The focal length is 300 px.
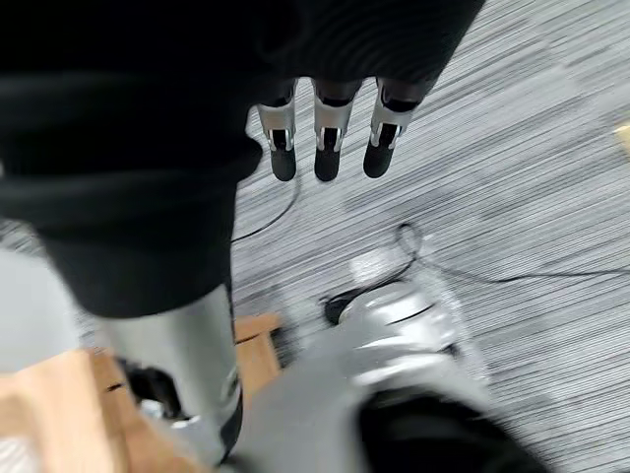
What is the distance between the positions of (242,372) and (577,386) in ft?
2.19

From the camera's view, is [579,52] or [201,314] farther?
[579,52]

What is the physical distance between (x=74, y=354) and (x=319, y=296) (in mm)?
515

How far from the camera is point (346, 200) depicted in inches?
28.76

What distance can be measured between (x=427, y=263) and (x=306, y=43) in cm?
68.0

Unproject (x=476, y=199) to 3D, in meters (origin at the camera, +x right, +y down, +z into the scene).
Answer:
(0.377, -0.108, 0.659)

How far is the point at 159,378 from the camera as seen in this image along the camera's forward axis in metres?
0.06

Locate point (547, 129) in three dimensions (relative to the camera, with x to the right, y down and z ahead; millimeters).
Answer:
(522, -257, 641)

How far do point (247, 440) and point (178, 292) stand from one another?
120mm

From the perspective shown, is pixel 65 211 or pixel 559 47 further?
pixel 559 47

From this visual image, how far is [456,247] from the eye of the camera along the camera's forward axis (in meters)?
0.66

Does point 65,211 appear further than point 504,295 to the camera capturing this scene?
No

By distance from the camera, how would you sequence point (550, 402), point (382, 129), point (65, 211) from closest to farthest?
point (65, 211) < point (382, 129) < point (550, 402)

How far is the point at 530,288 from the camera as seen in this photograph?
626 mm

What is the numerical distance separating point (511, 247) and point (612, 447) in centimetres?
43.6

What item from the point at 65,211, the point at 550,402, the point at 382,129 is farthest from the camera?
the point at 550,402

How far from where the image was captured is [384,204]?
2.317 ft

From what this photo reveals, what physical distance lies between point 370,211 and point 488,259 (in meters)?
0.28

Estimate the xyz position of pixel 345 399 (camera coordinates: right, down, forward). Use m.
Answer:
(0.020, 0.081, 0.159)

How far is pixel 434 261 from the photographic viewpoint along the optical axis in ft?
2.19

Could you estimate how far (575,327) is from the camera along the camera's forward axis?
59.9 cm

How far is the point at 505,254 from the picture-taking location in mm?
639

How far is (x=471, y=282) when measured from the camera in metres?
0.65
